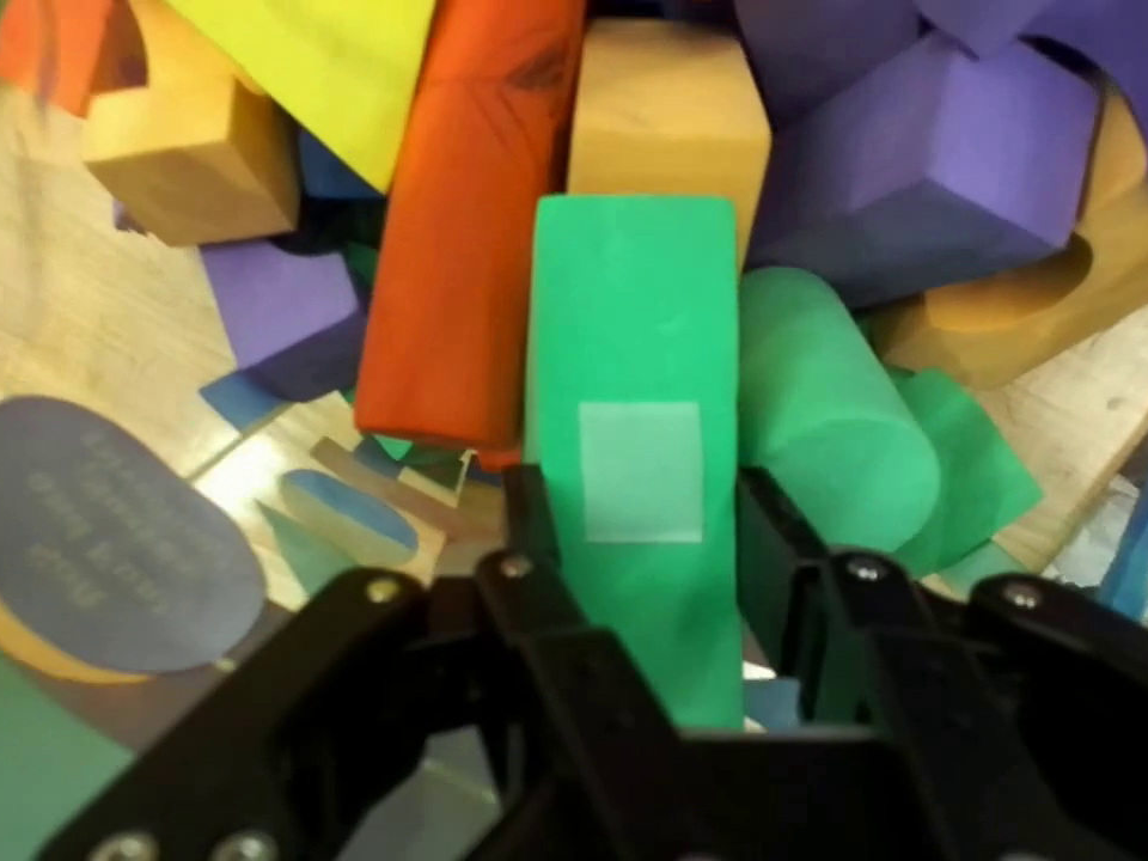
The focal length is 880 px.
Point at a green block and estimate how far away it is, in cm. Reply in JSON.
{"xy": [637, 324], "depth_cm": 16.2}
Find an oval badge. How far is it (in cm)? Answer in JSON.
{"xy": [113, 538], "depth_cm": 16.1}
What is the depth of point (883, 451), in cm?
16.5
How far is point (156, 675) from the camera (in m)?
0.146
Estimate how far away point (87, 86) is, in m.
0.289
